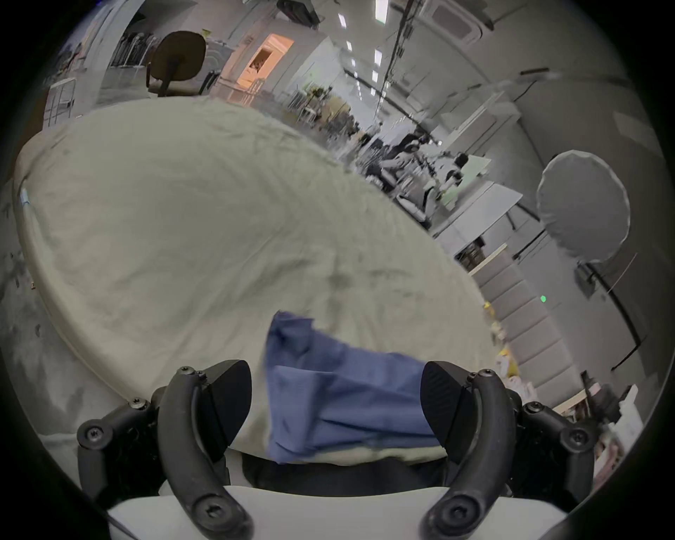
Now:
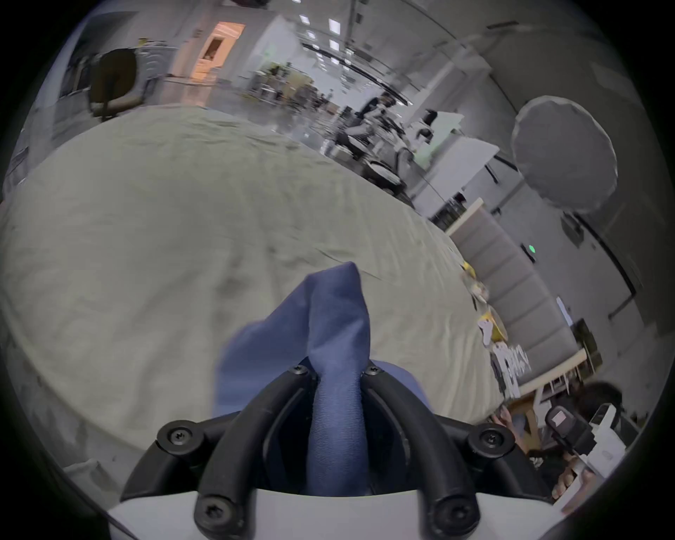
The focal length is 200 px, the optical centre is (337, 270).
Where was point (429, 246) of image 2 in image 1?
[458, 282]
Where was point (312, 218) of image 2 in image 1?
[379, 240]
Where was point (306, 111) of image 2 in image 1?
[341, 137]
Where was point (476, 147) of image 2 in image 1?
[500, 193]
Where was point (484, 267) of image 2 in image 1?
[502, 308]
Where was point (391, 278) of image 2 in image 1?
[437, 304]
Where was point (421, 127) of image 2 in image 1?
[452, 168]
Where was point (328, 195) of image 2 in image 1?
[385, 222]
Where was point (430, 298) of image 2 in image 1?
[464, 327]
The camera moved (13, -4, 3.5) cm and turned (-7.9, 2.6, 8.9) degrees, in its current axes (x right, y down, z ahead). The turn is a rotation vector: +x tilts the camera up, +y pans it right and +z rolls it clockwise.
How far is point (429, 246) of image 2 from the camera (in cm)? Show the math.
Match in image 1: (458, 282)
Lens distortion: too large to triangulate
Estimated depth ≈ 88.5 cm
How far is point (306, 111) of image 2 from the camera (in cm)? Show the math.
Match in image 1: (341, 137)
Lens distortion: too large to triangulate
Estimated depth ≈ 493.3 cm
